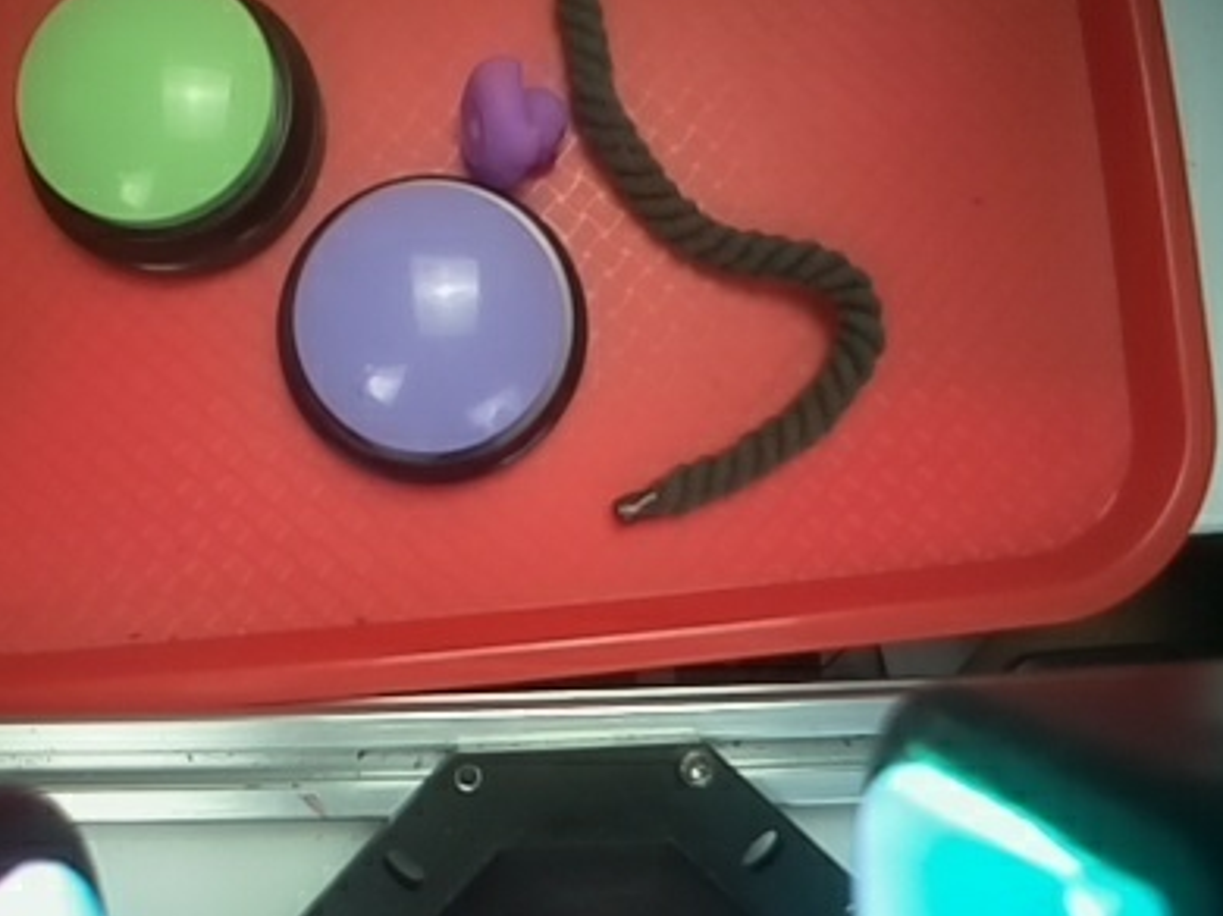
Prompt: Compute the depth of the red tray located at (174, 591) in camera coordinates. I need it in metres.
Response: The camera is 0.298 metres from the red tray located at (174, 591).

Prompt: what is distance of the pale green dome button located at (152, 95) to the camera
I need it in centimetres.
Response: Around 26.9 centimetres.

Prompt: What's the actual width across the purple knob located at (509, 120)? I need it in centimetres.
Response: About 2.9 centimetres.

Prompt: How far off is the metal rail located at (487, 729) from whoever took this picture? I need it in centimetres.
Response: It's 28.2 centimetres away.

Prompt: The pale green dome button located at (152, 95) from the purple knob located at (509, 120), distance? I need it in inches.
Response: The distance is about 3.7 inches.

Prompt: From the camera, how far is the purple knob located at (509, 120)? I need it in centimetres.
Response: Estimated at 27.3 centimetres.

